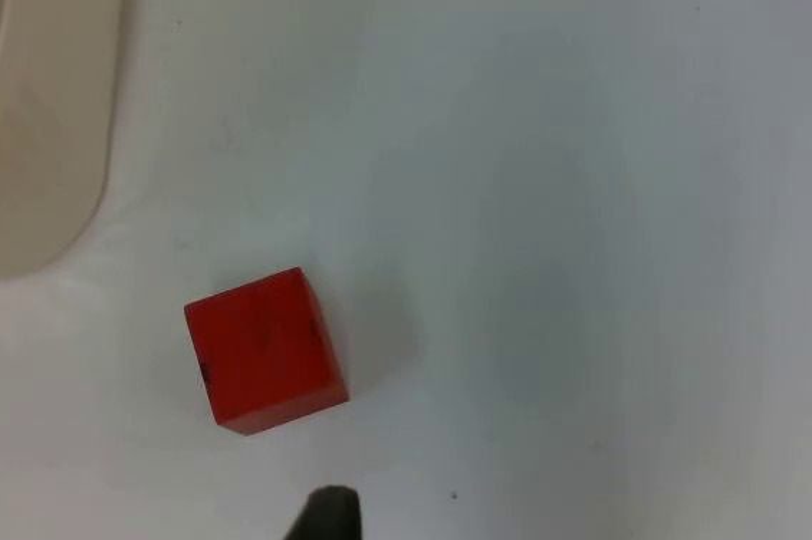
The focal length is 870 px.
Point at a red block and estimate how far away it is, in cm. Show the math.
Position in the image: (265, 349)
Opposite edges: (241, 286), (287, 421)
Size in the image = √((287 - 241)² + (421 - 286)²) = 143 px
Physical size ≈ 6.0 cm
Distance from the camera = focal length × physical size / size in the image = 870 × 6.0 / 143 = 36.5 cm
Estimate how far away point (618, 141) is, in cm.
40.4
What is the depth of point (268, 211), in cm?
40.6
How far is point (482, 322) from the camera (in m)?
0.388
